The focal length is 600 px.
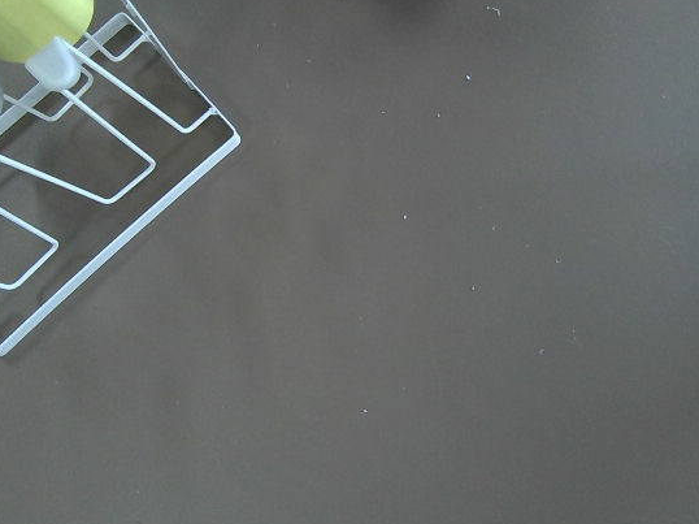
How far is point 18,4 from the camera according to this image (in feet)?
1.05

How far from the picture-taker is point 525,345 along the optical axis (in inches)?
15.65

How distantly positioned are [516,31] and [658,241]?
175 millimetres

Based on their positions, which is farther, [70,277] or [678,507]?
[70,277]

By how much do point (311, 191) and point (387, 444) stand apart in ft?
0.58

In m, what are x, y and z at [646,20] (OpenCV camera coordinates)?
(0.210, -0.171, 0.426)

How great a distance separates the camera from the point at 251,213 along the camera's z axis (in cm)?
42.0

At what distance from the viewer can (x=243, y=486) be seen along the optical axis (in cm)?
39.3

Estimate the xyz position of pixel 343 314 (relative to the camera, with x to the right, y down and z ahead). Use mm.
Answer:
(-4, 35, 407)

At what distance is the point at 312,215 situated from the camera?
1.371 feet

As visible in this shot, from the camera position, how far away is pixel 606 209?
0.41 m

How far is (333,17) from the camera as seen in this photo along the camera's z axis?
43.8 centimetres

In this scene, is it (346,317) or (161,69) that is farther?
(161,69)

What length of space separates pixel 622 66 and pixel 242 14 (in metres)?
0.28

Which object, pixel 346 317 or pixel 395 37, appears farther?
pixel 395 37

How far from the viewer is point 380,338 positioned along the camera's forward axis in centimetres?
40.3

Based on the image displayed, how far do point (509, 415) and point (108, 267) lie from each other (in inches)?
11.36

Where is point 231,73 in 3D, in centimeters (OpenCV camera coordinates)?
(-8.5, -13.7, 43.6)

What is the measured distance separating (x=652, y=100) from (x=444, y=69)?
0.14 meters

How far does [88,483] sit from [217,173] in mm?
224

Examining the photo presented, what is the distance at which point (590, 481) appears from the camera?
15.07 inches
